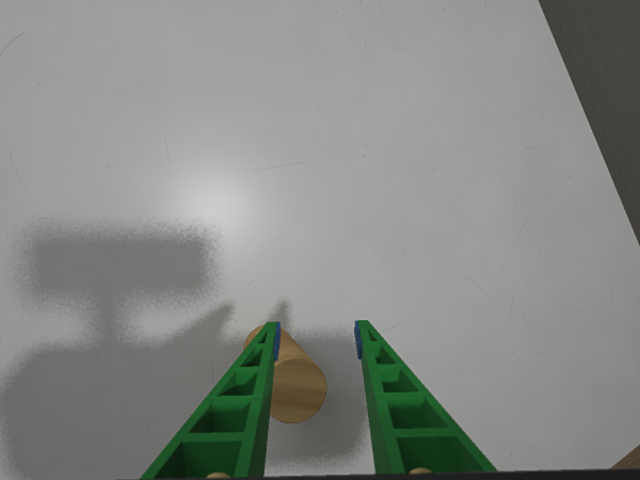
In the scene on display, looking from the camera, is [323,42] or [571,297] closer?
[323,42]

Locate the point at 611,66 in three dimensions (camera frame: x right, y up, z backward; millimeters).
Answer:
(346, 205, -572)

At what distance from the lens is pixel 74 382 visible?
0.276 metres

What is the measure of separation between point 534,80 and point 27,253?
34.9cm

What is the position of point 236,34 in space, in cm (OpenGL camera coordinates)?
(-5.1, 12.4, -29.4)

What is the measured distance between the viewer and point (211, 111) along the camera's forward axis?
292mm

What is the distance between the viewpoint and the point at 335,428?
31.7 centimetres

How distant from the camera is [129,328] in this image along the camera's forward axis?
283 mm

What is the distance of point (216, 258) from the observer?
0.295m

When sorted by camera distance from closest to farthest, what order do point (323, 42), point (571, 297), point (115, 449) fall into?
point (115, 449), point (323, 42), point (571, 297)

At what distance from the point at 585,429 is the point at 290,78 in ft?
1.103

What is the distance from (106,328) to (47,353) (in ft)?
0.108

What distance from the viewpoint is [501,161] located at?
1.128 feet

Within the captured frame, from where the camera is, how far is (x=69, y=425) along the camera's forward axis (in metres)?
0.276

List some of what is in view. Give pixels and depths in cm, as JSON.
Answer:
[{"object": "cylinder", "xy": [294, 382], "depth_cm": 22.5}]

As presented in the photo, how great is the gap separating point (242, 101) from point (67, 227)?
4.88 inches

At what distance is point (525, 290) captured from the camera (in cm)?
35.2

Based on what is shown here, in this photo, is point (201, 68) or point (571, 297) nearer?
point (201, 68)
